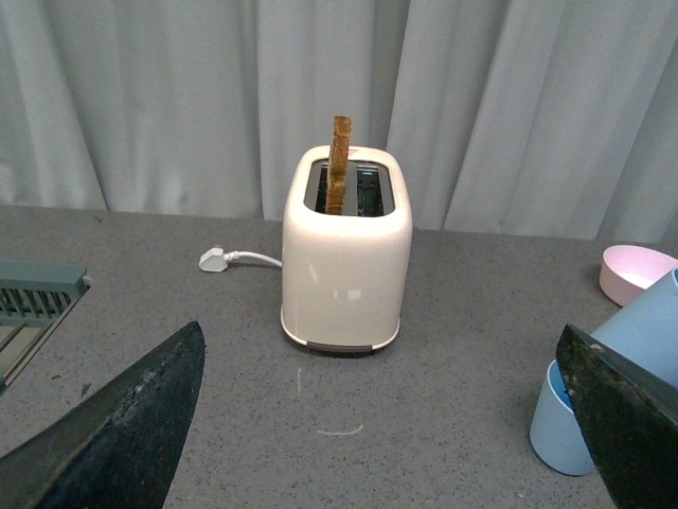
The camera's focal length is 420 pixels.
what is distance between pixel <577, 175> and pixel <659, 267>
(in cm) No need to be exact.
18

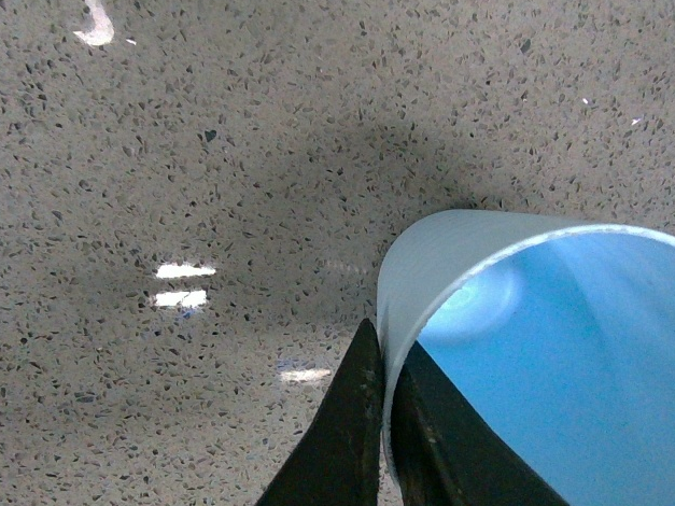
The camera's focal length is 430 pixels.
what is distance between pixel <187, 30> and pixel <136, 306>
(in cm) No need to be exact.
9

